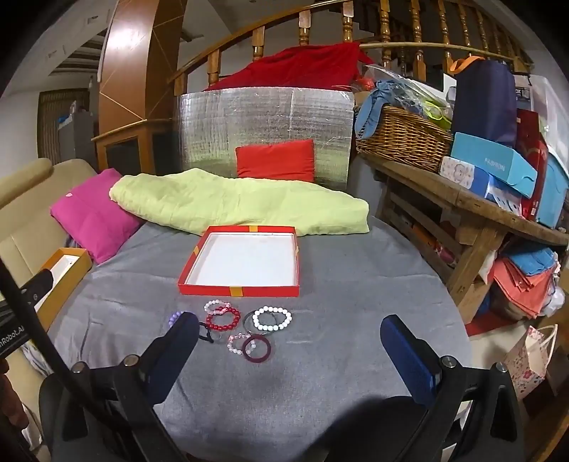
Operator: How big is the depth gap between the spot at pixel (267,184) and the spot at pixel (199,285)? No need to be exact.
Robot: Roughly 410 millimetres
Operator: quick check: the spot at pixel (148,205) or the spot at pixel (182,152) closer to cam?
Robot: The spot at pixel (148,205)
Operator: Say the depth of the spot at pixel (197,291). No need to be exact.
Robot: Roughly 432 millimetres
Operator: closer one? the spot at pixel (331,307) / the spot at pixel (175,349)
Robot: The spot at pixel (175,349)
